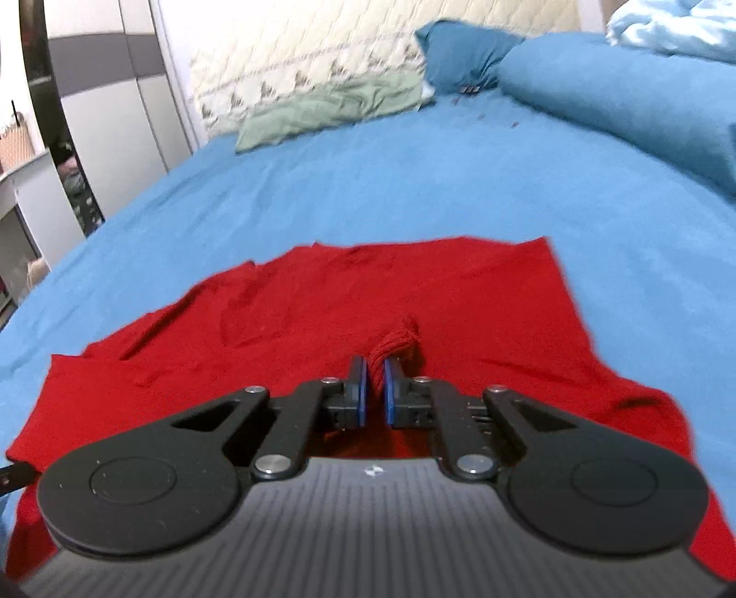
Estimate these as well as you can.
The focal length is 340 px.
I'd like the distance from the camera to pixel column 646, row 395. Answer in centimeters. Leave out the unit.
11.5
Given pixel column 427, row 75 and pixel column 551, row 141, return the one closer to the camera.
pixel column 551, row 141
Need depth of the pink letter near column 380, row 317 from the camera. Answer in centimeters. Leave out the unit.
Can't see any pink letter.
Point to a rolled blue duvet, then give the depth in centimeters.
column 620, row 92, 35.9 centimetres
